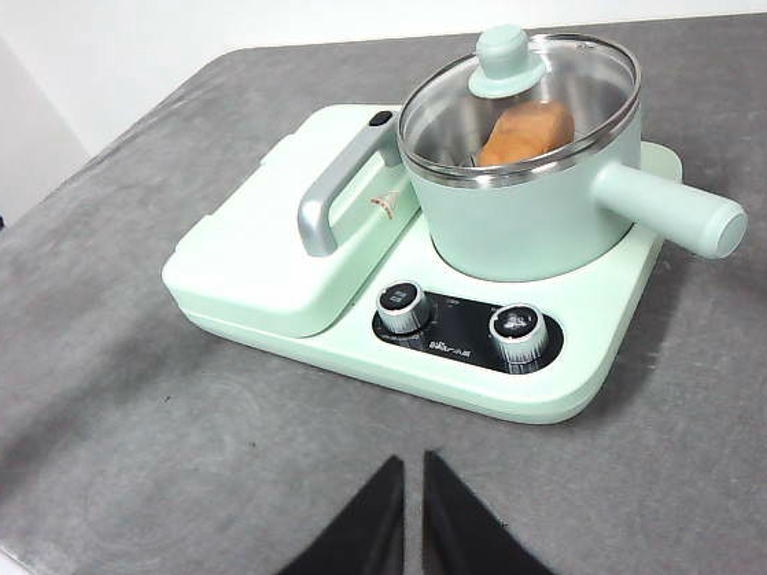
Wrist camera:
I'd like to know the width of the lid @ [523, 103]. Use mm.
93 mm
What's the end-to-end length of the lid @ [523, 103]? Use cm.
15.5 cm
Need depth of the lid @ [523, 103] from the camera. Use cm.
39.8 cm
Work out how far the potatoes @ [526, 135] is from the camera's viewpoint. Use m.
0.382 m
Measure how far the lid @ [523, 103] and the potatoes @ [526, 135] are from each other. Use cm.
3.0 cm
